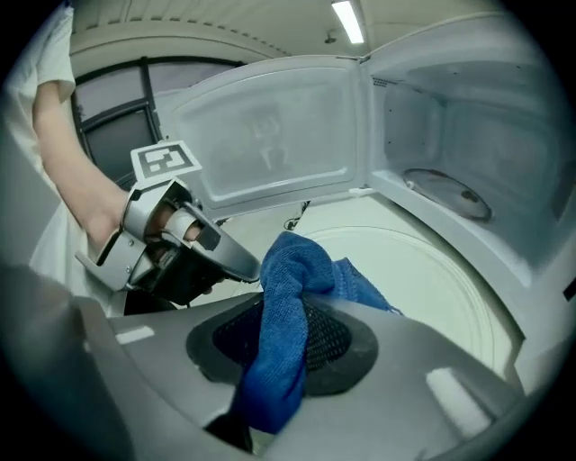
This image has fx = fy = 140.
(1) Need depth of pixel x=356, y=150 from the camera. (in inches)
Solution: 8.2 inches
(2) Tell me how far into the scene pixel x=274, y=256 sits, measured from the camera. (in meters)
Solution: 0.104 meters
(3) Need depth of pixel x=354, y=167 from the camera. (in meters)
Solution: 0.225 meters
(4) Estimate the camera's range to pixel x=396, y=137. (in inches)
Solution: 8.1 inches
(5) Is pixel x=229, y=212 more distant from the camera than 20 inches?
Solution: no
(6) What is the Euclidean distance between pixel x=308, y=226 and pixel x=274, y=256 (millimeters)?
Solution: 128 millimeters
